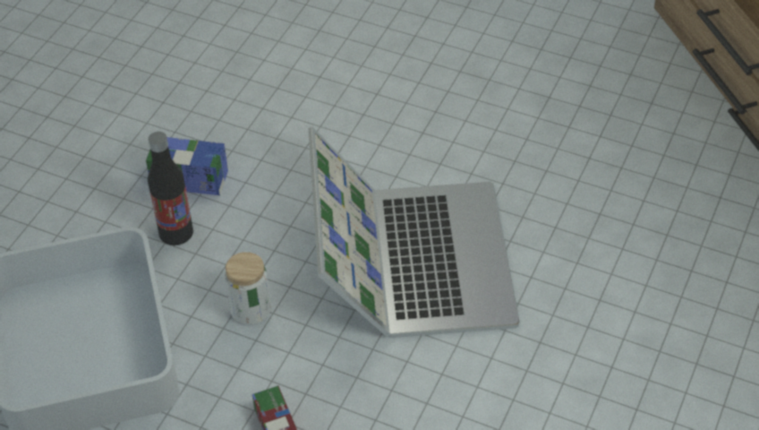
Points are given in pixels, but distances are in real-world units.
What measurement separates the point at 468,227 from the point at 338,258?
29.6 cm

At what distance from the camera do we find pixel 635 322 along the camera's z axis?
7.340 ft

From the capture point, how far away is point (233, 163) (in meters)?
2.492

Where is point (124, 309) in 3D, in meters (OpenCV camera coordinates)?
(-0.418, 0.155, 2.272)

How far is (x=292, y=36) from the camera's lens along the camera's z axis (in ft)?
8.917

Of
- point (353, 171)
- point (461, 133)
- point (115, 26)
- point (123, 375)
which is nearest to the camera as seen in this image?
point (123, 375)

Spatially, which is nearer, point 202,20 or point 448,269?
point 448,269

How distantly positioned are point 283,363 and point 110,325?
29.5 centimetres

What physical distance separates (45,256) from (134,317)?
0.589ft

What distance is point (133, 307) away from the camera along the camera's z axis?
227.4cm

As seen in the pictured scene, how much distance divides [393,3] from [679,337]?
95.2 cm

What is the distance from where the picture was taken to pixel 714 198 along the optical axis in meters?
2.413

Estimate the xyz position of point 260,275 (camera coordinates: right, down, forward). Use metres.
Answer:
(-0.187, 0.095, 2.177)

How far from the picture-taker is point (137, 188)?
2455 millimetres

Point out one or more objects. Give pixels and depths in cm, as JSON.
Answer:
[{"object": "laptop", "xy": [411, 250], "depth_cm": 233.1}, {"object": "jar", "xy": [247, 288], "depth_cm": 217.6}]

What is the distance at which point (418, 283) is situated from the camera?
7.492 ft

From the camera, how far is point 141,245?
229.4 centimetres
